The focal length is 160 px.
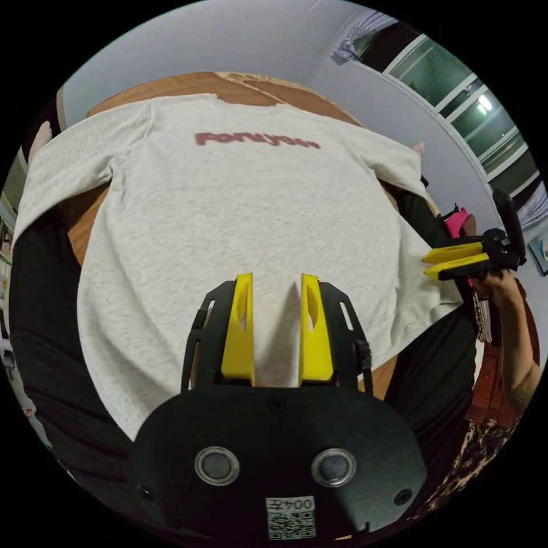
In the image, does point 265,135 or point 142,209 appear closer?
point 142,209

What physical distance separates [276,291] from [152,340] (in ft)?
0.563

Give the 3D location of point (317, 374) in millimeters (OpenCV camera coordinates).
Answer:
(18, 43, 63)

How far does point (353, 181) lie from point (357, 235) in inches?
7.46

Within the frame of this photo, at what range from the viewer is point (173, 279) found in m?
0.178

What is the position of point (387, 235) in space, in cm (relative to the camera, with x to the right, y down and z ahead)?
(28.2, -11.3, 34.9)

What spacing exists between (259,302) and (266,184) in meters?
0.204

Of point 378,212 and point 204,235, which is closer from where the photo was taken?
point 204,235

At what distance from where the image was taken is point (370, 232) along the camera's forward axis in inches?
12.72

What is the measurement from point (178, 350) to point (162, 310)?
0.171 feet

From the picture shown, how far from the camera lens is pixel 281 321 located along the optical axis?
0.209m

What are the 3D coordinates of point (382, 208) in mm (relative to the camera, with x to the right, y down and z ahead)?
(305, -206, 381)

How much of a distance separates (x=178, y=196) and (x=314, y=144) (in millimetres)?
407

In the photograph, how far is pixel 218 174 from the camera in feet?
0.761

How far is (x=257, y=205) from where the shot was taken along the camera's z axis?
0.241 meters

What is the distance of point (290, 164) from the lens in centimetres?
29.7

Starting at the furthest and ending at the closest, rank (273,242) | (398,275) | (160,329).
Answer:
(398,275)
(273,242)
(160,329)

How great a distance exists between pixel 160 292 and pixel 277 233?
0.182 meters

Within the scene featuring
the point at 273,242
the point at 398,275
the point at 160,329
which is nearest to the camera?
the point at 160,329

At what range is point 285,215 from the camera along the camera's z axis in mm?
252

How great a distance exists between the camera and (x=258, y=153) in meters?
0.278

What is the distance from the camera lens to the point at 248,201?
23.7 cm

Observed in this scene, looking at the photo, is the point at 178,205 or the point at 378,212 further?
the point at 378,212
